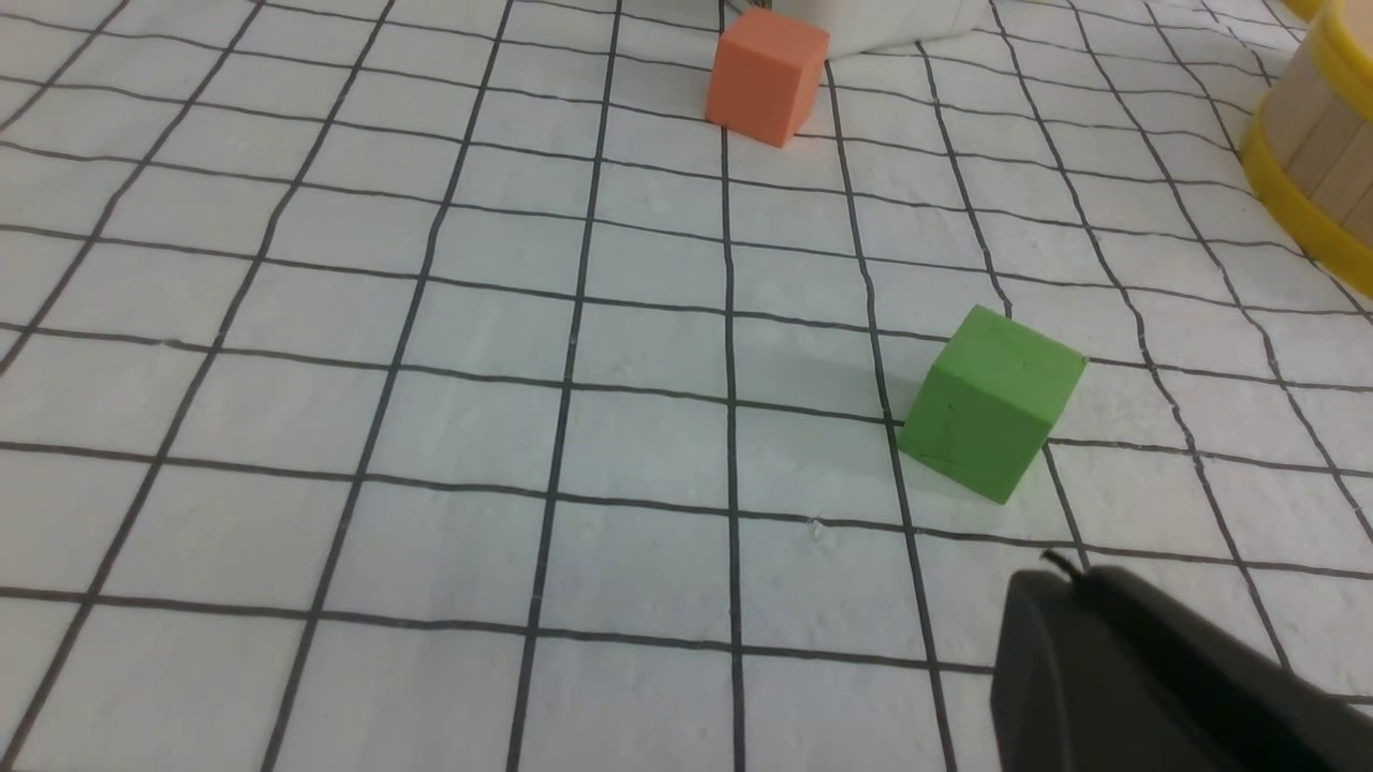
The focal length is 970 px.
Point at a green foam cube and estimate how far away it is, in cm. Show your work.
Pixel: (992, 400)
Endpoints: (949, 477), (1029, 328)
Apparent size = √((1029 − 949)² + (477 − 328)²) = 169 px
Real size ≈ 4.8 cm
Distance = focal length × real size / apparent size = 970 × 4.8 / 169 = 27.6 cm
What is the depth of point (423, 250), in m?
0.313
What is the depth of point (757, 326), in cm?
31.2
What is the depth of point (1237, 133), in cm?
46.2
